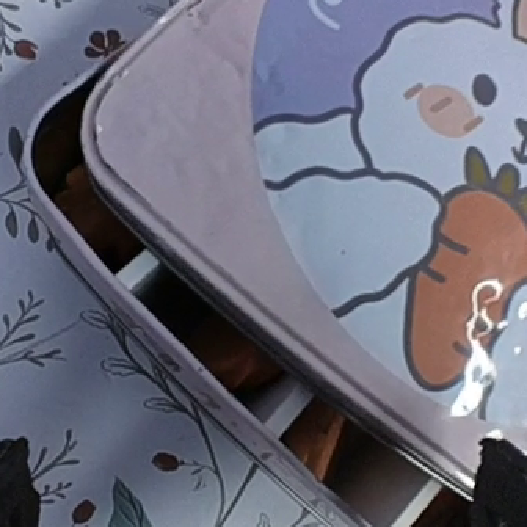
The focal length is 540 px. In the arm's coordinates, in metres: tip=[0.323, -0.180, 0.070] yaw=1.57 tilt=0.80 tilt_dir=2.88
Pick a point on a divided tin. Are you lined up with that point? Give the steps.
Divided tin: at (433, 138)
Going straight down, the gripper lands at: (200, 438)
Error right in the picture ≈ 0.043 m
Error up in the picture ≈ 0.073 m
Picture right, in the arm's axes = (cos(yaw), sin(yaw)) = (cos(1.57), sin(1.57)) = (0.001, 1.000)
Picture up, in the arm's axes = (-sin(yaw), cos(yaw)) = (-1.000, 0.001)
Move = error right × picture right + error up × picture up = 0.043 × (0.001, 1.000) + 0.073 × (-1.000, 0.001) = (-0.073, 0.043) m
New position = tip + move = (0.323, -0.180) + (-0.073, 0.043) = (0.250, -0.137) m
Length of the move = √((-0.073)² + 0.043²) = 0.085 m
Lined up (within 0.02 m)? 0.085 ≥ 0.02, so no
